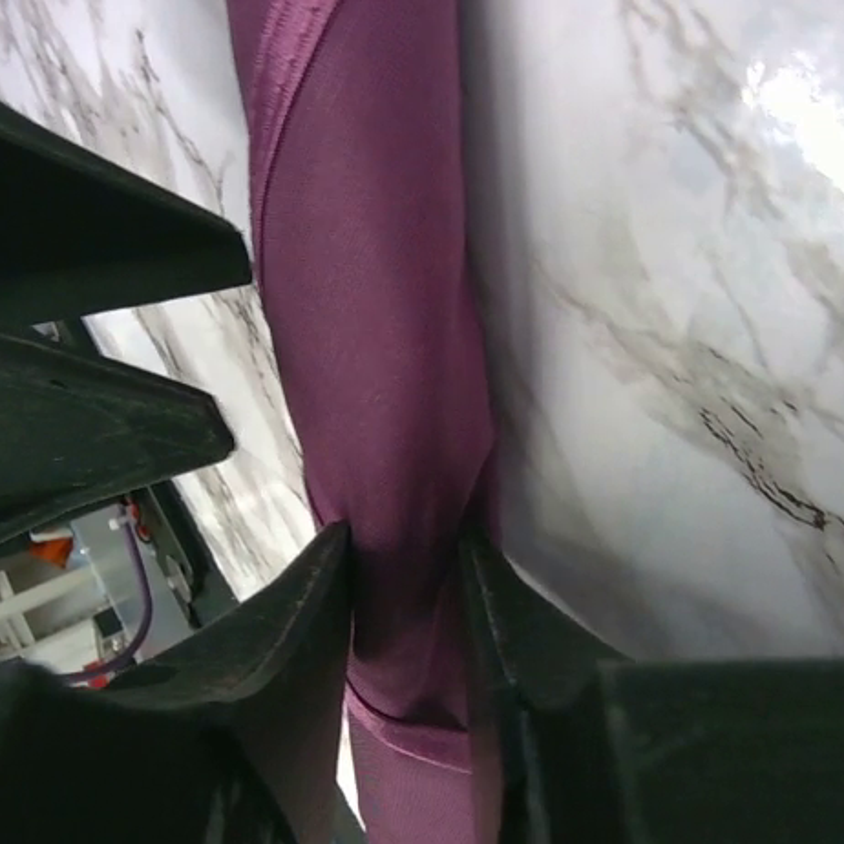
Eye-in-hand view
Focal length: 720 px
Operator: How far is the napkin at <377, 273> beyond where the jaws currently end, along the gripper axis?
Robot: 1.0 centimeters
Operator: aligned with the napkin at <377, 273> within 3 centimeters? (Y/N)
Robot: N
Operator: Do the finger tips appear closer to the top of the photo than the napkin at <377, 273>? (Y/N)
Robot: N
